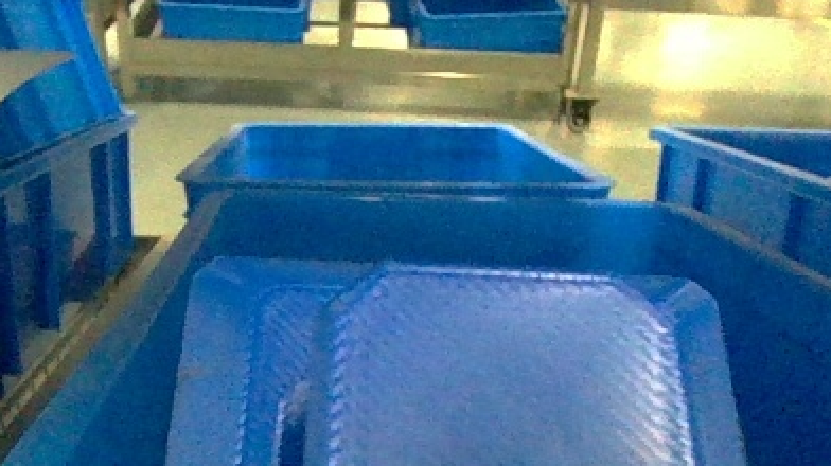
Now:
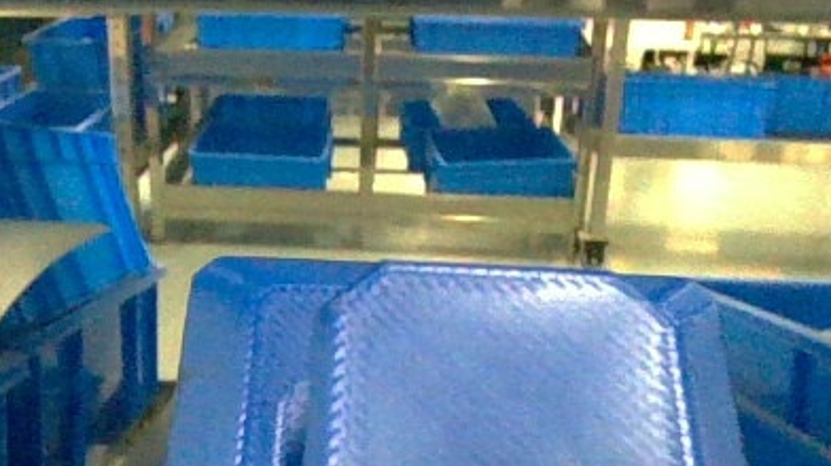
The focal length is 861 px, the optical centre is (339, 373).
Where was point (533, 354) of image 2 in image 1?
moved
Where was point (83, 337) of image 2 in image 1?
[52, 183]
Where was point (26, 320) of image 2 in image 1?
out of view
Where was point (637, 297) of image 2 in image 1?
on the gripper
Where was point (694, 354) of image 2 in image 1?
on the gripper
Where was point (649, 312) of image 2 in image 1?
on the gripper
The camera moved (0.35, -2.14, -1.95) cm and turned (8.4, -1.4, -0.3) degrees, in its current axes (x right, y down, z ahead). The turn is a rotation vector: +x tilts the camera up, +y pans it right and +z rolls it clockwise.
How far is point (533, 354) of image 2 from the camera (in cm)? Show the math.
In image 1: it moved, so can't triangulate
Estimated depth ≈ 6.3 cm
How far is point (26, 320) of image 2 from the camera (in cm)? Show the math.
In image 1: out of view, so can't triangulate
Estimated depth ≈ 65.5 cm
